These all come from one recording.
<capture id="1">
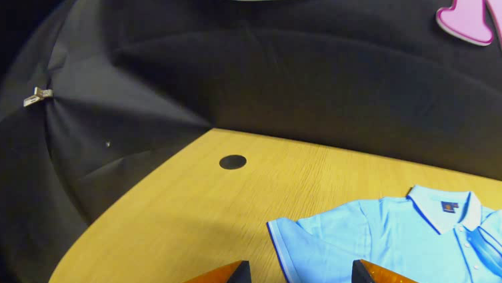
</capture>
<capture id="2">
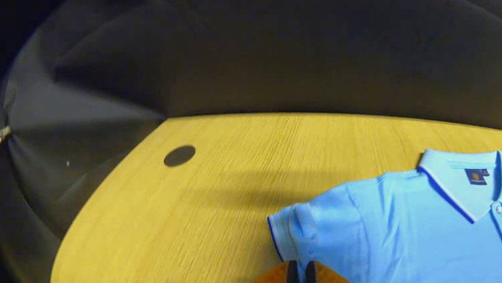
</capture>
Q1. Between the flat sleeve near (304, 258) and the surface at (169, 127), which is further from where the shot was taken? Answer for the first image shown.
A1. The surface at (169, 127).

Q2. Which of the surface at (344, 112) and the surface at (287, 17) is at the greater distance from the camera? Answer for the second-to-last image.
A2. The surface at (344, 112).

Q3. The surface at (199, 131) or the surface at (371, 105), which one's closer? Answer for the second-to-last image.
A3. The surface at (371, 105).

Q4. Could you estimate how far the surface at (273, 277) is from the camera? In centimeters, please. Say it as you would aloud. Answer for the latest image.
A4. Ten centimetres.

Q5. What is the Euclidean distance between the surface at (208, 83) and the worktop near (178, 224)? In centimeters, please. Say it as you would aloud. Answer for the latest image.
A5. Twenty-three centimetres.

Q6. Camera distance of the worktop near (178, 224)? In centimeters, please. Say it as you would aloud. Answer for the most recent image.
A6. Twenty centimetres.

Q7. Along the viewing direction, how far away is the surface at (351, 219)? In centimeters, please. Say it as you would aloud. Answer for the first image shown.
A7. Twenty-six centimetres.

